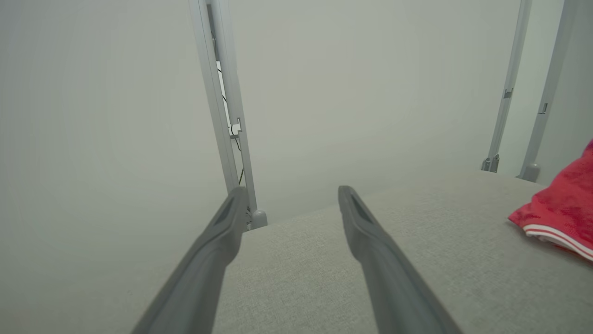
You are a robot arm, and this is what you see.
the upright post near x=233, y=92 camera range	53 centimeters
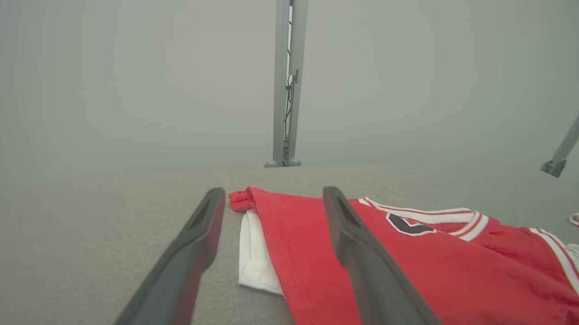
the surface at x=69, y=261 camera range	24 centimeters
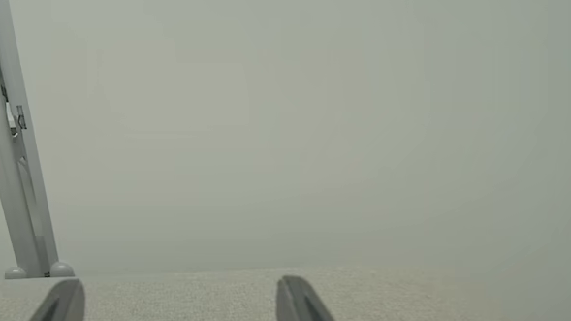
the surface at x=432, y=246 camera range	81 centimeters
